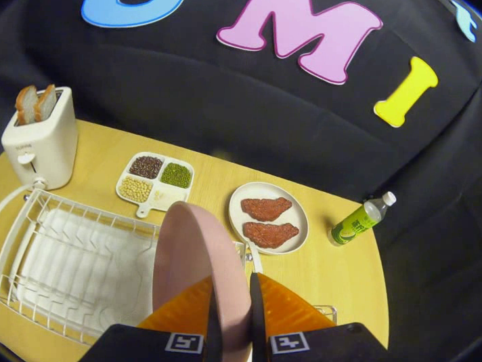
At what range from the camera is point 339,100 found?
536mm

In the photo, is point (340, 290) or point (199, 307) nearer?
point (199, 307)

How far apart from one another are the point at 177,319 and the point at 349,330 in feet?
0.250

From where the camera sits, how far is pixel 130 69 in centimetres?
43.3

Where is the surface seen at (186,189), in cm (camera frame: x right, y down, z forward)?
(-11.6, 2.1, 47.0)

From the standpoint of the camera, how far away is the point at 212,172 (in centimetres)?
55.1

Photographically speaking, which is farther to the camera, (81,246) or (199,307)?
(81,246)

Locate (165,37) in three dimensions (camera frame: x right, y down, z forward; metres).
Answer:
(-0.172, -0.376, 0.380)

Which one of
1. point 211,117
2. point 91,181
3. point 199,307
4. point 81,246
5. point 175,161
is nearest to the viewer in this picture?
point 199,307

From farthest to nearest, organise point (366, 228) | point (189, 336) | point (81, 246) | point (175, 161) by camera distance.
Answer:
point (175, 161) → point (366, 228) → point (81, 246) → point (189, 336)

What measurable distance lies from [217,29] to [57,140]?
0.415 m

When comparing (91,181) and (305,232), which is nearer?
(91,181)

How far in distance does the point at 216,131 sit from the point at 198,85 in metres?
0.166

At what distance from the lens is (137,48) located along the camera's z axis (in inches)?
15.30

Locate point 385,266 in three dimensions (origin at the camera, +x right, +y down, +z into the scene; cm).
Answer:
(66.7, 44.5, 78.9)

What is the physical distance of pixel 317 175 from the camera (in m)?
0.776

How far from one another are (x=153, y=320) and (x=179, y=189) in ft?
1.311

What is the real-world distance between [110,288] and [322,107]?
672mm

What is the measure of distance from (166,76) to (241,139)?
292 mm

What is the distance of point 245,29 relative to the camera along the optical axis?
1.249 ft

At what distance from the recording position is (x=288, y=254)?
0.450 meters

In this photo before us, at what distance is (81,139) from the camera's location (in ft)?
1.568

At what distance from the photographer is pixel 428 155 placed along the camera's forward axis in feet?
2.184
